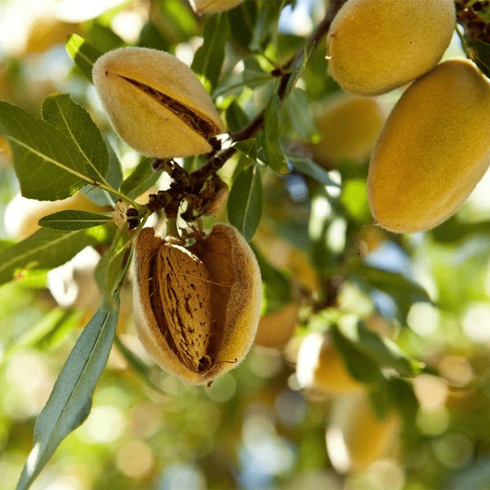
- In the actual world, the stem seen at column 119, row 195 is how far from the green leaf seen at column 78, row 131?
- About 2.0 cm
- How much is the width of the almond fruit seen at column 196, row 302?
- About 3.3 cm
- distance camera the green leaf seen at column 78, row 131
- About 30.0 cm
